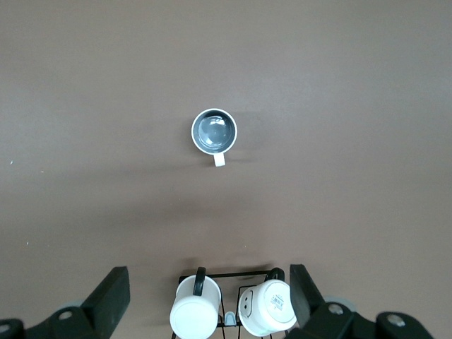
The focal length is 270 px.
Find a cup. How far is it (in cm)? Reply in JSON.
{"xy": [214, 127], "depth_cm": 55.7}
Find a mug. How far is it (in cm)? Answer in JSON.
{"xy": [193, 317], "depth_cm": 48.8}
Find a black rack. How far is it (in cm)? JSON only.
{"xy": [263, 272], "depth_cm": 64.1}
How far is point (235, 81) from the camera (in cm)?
57.3
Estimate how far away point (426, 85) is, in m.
0.579
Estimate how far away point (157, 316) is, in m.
0.655
